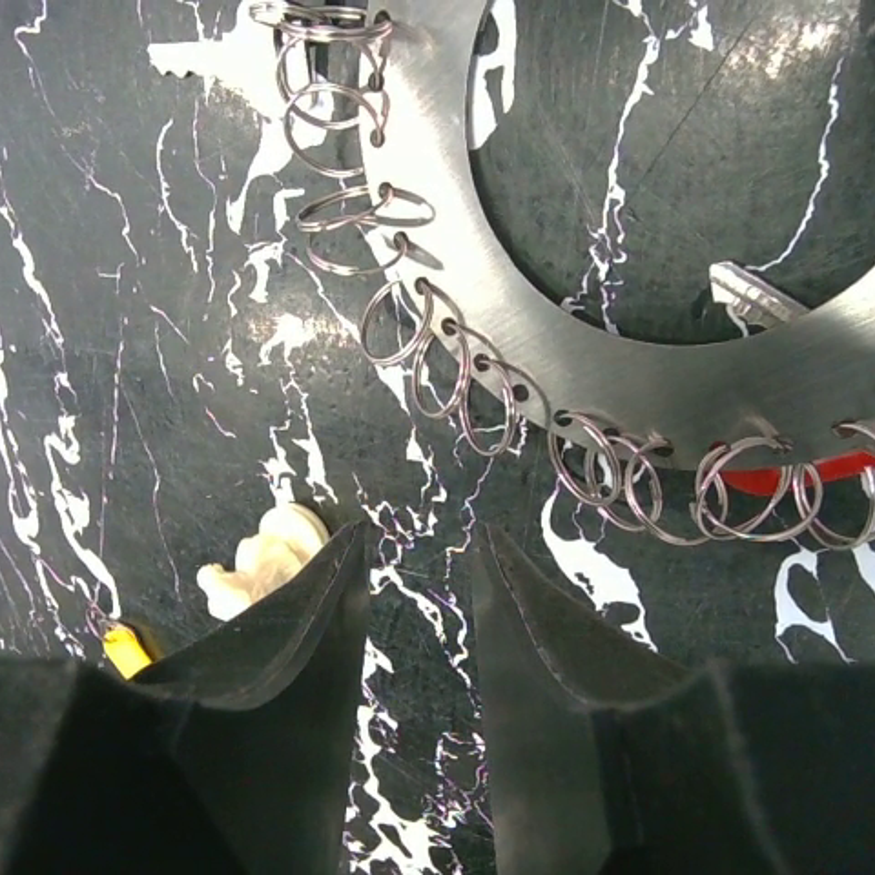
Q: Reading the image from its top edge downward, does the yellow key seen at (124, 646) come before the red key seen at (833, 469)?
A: no
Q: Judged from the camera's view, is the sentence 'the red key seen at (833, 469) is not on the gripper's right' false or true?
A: false
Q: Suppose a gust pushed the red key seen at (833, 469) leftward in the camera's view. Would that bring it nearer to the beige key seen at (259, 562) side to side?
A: yes
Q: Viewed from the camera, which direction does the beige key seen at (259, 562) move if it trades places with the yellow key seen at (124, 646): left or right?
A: left
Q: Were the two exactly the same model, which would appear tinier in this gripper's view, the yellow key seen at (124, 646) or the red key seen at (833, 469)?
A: the yellow key
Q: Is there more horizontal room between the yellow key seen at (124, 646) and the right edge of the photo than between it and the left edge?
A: yes
